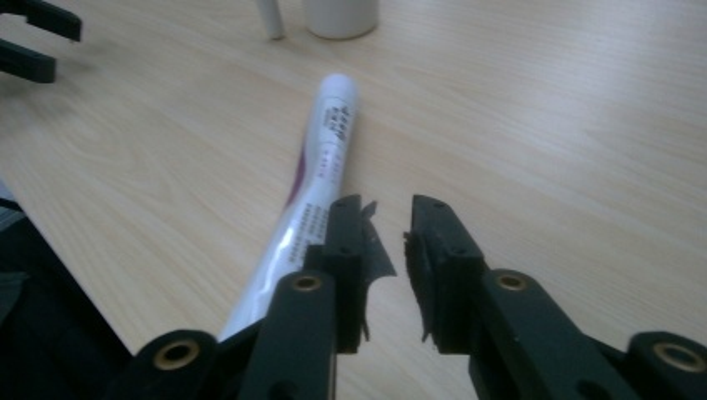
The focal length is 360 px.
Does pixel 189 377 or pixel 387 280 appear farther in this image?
pixel 387 280

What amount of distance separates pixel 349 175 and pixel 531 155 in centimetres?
11.2

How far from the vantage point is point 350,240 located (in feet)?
0.27

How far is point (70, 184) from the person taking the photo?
24.6 cm

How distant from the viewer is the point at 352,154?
236mm

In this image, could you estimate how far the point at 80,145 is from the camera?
0.27 metres

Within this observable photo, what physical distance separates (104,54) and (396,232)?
36.3 centimetres

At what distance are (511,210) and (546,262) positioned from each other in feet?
0.11

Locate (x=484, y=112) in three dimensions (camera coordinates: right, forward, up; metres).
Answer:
(0.091, 0.250, 0.060)

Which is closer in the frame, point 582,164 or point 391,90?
point 582,164

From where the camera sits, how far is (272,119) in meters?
0.27

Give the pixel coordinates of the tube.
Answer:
(322,167)

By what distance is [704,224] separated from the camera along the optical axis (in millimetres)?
180

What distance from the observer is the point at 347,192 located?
0.708 feet

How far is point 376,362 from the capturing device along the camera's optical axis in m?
0.15

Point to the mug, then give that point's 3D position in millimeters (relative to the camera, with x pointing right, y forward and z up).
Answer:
(339, 17), at (-12, 313, 158)

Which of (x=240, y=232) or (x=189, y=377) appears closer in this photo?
(x=189, y=377)

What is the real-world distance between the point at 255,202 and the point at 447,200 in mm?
113

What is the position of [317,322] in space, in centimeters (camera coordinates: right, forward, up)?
(-0.6, 6.1, -2.1)
